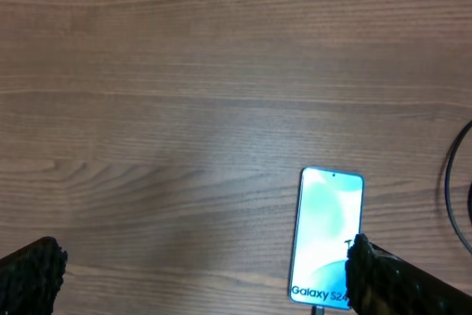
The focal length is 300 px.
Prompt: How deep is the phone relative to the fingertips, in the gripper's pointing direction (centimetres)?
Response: Looks like 23.3 centimeters.

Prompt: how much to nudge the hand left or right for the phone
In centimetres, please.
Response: Looks like 14.8 centimeters to the right.

